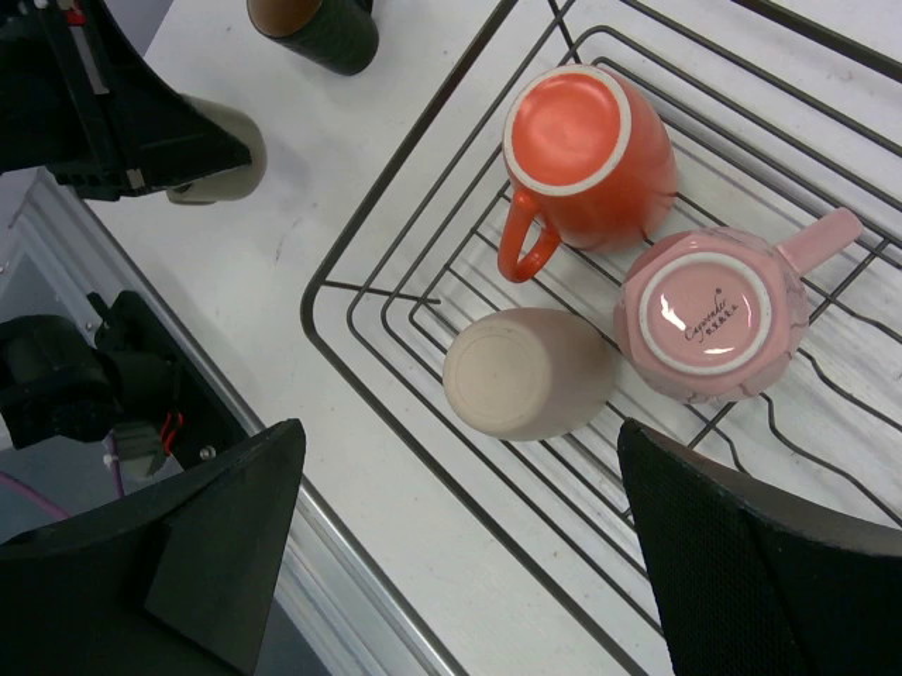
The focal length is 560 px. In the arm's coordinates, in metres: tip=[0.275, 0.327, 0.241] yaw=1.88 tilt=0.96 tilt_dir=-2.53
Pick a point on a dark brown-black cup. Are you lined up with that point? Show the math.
Dark brown-black cup: at (330, 31)
Going straight down, the gripper lands at: (553, 391)
Offset right in the picture ≈ -0.171 m
Offset up in the picture ≈ 0.239 m
Picture right, in the arm's axes = (cos(yaw), sin(yaw)) = (cos(1.88), sin(1.88)) = (-0.304, 0.953)
Picture up, in the arm's axes = (-sin(yaw), cos(yaw)) = (-0.953, -0.304)
Move = offset right · picture right + offset up · picture up = -0.171 · (-0.304, 0.953) + 0.239 · (-0.953, -0.304) = (-0.176, -0.236) m
Goal = tip + move = (0.275, 0.327) + (-0.176, -0.236) = (0.099, 0.091) m
Length of the move = √((-0.176)² + (-0.236)²) = 0.294 m
Lined up (within 0.02 m)? 0.294 ≥ 0.02, so no
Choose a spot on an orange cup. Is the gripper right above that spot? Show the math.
Orange cup: at (589, 162)
Going straight down, the gripper lands at: (553, 391)
Offset right in the picture ≈ 0.017 m
Offset up in the picture ≈ 0.099 m
Picture right, in the arm's axes = (cos(yaw), sin(yaw)) = (cos(1.88), sin(1.88)) = (-0.304, 0.953)
Picture up, in the arm's axes = (-sin(yaw), cos(yaw)) = (-0.953, -0.304)
Move = offset right · picture right + offset up · picture up = 0.017 · (-0.304, 0.953) + 0.099 · (-0.953, -0.304) = (-0.100, -0.014) m
Goal = tip + move = (0.275, 0.327) + (-0.100, -0.014) = (0.175, 0.313) m
Length of the move = √((-0.100)² + (-0.014)²) = 0.101 m
Lined up (within 0.02 m)? 0.101 ≥ 0.02, so no
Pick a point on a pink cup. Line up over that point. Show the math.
Pink cup: at (712, 309)
Going straight down, the gripper lands at: (553, 391)
Offset right in the picture ≈ 0.064 m
Offset up in the picture ≈ 0.034 m
Picture right, in the arm's axes = (cos(yaw), sin(yaw)) = (cos(1.88), sin(1.88)) = (-0.304, 0.953)
Picture up, in the arm's axes = (-sin(yaw), cos(yaw)) = (-0.953, -0.304)
Move = offset right · picture right + offset up · picture up = 0.064 · (-0.304, 0.953) + 0.034 · (-0.953, -0.304) = (-0.052, 0.051) m
Goal = tip + move = (0.275, 0.327) + (-0.052, 0.051) = (0.223, 0.378) m
Length of the move = √((-0.052)² + 0.051²) = 0.073 m
Lined up to begin with (within 0.02 m)? 0.073 ≥ 0.02, so no
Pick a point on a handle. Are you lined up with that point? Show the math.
Handle: at (828, 235)
Going straight down, the gripper lands at: (553, 391)
Offset right in the picture ≈ 0.110 m
Offset up in the picture ≈ 0.067 m
Picture right, in the arm's axes = (cos(yaw), sin(yaw)) = (cos(1.88), sin(1.88)) = (-0.304, 0.953)
Picture up, in the arm's axes = (-sin(yaw), cos(yaw)) = (-0.953, -0.304)
Move = offset right · picture right + offset up · picture up = 0.110 · (-0.304, 0.953) + 0.067 · (-0.953, -0.304) = (-0.097, 0.084) m
Goal = tip + move = (0.275, 0.327) + (-0.097, 0.084) = (0.178, 0.411) m
Length of the move = √((-0.097)² + 0.084²) = 0.128 m
Lined up (within 0.02 m)? 0.128 ≥ 0.02, so no
